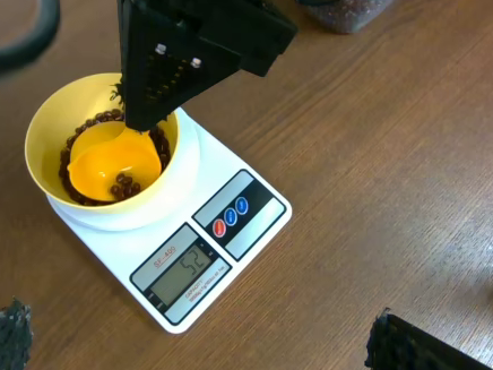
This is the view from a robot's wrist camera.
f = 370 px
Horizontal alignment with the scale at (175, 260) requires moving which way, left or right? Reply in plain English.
To line up with the scale at (175, 260), the gripper must shift left.
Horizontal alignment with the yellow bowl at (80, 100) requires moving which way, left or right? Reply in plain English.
To line up with the yellow bowl at (80, 100), the gripper must shift left.
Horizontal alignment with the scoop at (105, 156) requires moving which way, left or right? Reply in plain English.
To line up with the scoop at (105, 156), the gripper must shift left.
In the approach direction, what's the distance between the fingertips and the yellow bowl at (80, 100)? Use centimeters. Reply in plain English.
Ignoring sideways offset, the yellow bowl at (80, 100) is ahead of the fingertips along the gripper's pointing direction by 24.7 centimeters.
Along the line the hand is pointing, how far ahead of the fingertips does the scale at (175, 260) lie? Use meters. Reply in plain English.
Only counting the approach direction, the scale at (175, 260) is forward of the fingertip plane by 0.184 meters.
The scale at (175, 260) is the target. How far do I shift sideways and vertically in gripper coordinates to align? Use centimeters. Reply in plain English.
To line the gripper up with the scale at (175, 260) in its own frame, it should move 2.4 centimeters to the left and 10.8 centimeters down.
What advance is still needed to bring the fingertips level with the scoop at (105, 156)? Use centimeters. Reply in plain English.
To be level with the scoop at (105, 156), the gripper must still advance 17.8 centimeters.
